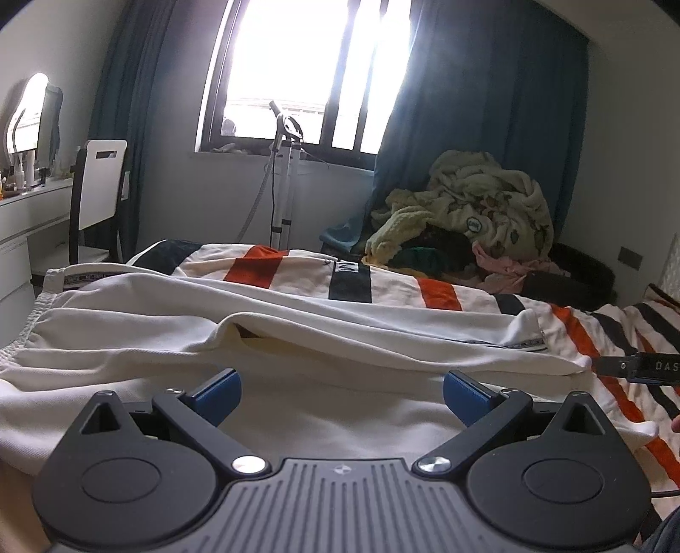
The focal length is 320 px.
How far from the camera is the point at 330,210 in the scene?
178.7 centimetres

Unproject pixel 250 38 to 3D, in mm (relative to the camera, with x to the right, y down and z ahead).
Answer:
(-600, -1612, 1480)

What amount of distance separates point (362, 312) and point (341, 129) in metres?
1.607

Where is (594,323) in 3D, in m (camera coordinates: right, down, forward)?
(0.747, 0.111, 0.701)

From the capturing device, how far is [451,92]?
4.951 feet

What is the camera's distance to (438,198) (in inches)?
62.09

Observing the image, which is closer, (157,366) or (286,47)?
(157,366)

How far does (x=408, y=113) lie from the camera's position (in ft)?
5.062

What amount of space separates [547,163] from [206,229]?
2269 mm

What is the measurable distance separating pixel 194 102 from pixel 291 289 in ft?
5.458

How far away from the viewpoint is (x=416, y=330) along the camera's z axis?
0.550 m

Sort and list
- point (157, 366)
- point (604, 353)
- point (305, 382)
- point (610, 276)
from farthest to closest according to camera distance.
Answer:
1. point (610, 276)
2. point (604, 353)
3. point (305, 382)
4. point (157, 366)

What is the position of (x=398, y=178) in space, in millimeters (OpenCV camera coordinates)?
(315, -610, 1682)

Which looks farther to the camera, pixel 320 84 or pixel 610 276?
pixel 320 84

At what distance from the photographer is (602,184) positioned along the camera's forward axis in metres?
1.410

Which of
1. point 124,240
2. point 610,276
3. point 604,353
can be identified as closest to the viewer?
point 604,353

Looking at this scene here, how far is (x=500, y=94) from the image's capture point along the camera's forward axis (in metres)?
1.509

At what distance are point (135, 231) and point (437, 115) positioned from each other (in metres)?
1.976

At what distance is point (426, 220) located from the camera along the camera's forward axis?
146.2 centimetres

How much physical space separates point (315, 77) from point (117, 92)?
1300mm

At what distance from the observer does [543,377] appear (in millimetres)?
449

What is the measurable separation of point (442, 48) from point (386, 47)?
0.372 metres
